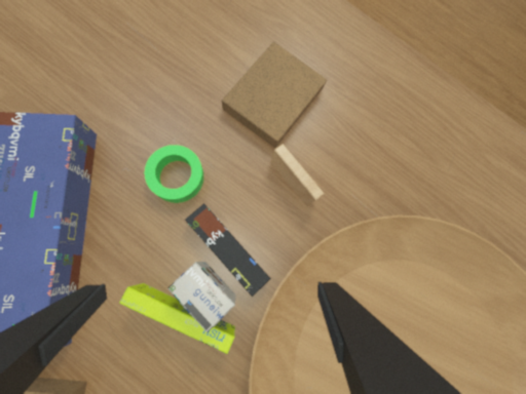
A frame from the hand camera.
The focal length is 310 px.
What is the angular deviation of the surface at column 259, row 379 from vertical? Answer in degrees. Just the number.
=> 54
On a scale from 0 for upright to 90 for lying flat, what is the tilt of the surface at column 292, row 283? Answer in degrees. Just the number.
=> 55
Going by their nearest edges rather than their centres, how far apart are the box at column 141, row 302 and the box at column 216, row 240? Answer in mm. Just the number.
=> 30
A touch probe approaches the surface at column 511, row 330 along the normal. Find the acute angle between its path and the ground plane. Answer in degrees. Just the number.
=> 64
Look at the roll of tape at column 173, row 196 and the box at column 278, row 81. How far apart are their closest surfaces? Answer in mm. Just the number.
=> 56
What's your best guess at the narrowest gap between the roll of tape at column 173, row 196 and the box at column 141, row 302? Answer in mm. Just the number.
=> 75
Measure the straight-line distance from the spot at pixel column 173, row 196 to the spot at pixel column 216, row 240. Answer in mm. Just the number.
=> 55
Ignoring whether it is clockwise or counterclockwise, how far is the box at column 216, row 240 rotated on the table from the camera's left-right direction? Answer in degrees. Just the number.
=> 48
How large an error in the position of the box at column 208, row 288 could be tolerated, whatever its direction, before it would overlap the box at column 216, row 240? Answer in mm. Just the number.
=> 10
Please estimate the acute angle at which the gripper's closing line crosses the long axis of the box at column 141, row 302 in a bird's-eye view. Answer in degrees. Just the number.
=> 25
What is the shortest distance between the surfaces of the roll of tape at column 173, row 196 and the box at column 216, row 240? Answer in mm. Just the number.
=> 15
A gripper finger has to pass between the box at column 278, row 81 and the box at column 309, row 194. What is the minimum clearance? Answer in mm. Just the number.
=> 8
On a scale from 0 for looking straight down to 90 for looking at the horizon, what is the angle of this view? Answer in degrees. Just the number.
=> 13
